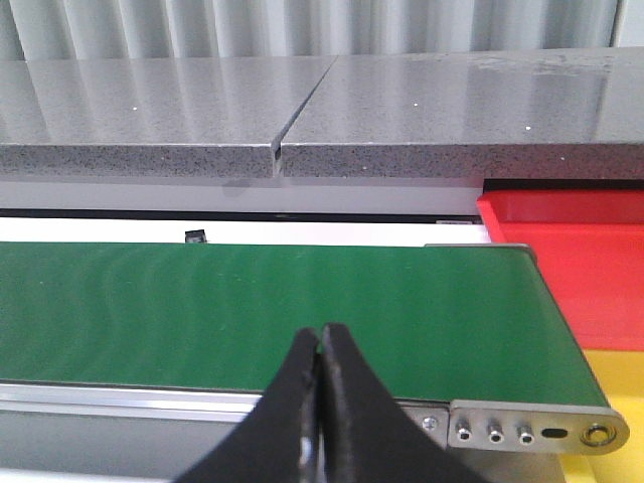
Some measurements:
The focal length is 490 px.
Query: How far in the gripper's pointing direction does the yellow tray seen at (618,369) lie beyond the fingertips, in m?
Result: about 0.175 m
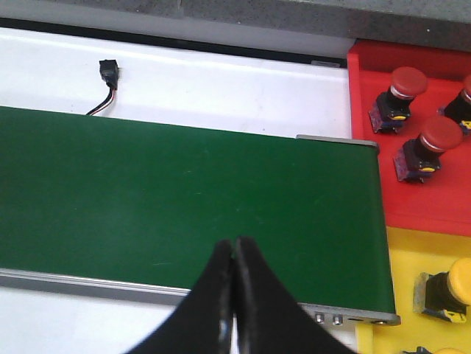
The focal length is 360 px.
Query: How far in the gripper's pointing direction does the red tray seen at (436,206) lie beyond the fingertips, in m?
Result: about 0.250 m
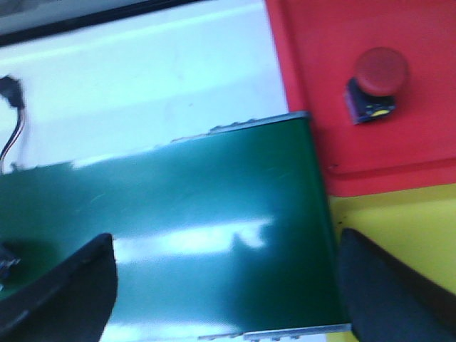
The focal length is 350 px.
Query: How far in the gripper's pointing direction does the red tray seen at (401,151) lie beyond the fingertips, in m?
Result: about 0.204 m
